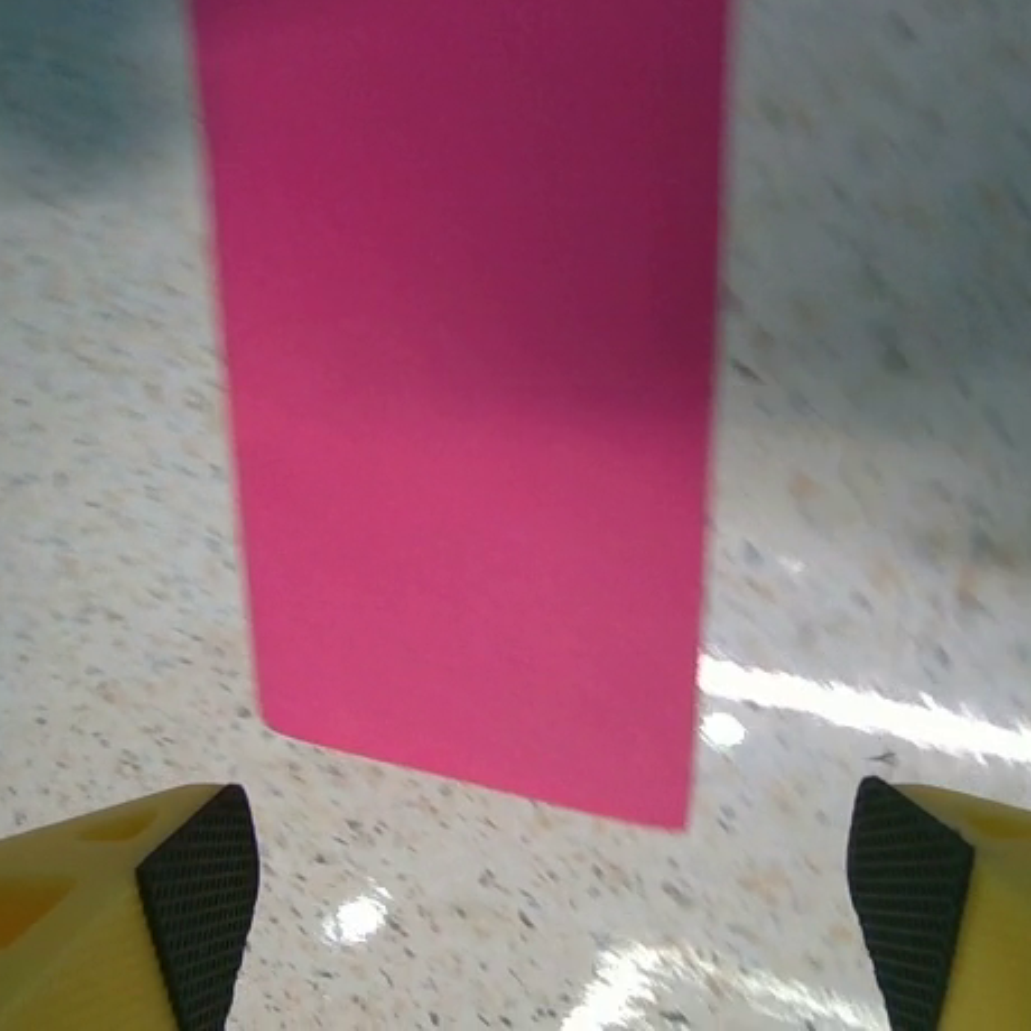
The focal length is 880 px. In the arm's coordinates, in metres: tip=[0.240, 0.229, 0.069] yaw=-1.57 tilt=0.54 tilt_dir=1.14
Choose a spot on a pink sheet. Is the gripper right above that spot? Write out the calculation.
Pink sheet: at (465, 146)
Where the gripper would land: (726, 634)
Gap right in the image ≈ -0.046 m
Gap up in the image ≈ 0.079 m
Image right, in the arm's axes = (cos(yaw), sin(yaw)) = (cos(-1.57), sin(-1.57)) = (0.001, -1.000)
Image up, in the arm's axes = (-sin(yaw), cos(yaw)) = (1.000, 0.001)
Move = gap right × image right + gap up × image up = -0.046 × (0.001, -1.000) + 0.079 × (1.000, 0.001) = (0.079, 0.046) m
Target = tip + move = (0.240, 0.229) + (0.079, 0.046) = (0.319, 0.275) m
Distance to move = √(0.079² + 0.046²) = 0.091 m
Lined up (within 0.02 m)? 0.091 ≥ 0.02, so no
